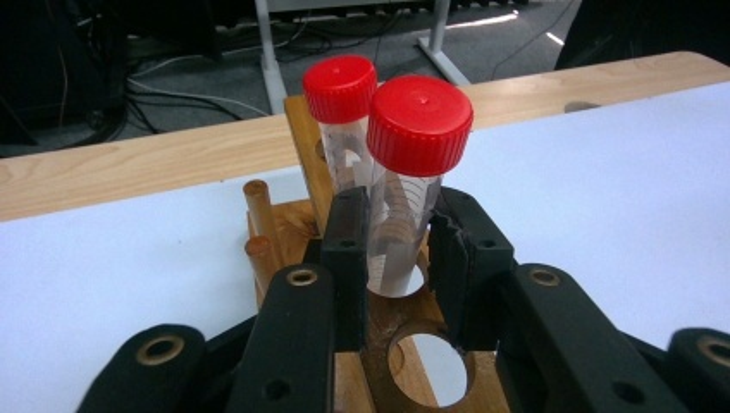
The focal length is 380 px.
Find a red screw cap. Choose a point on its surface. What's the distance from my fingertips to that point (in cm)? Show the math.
Where the fingertips would meet: at (396, 232), depth ~ 11.4 cm
Red screw cap: at (422, 114), depth ~ 6.6 cm
Forward = object depth - fingertip depth = 6.6 - 11.4 = -4.8 cm
Right of the fingertips ~ 0.1 cm
Down from the fingertips ~ -2.4 cm
Distance = sqrt(forward**2 + right**2 + down**2) = sqrt((-4.8)**2 + 0.1**2 + (-2.4)**2) = 5.4 cm
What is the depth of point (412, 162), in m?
0.068
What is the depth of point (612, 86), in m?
0.411
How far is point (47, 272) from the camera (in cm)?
20.6
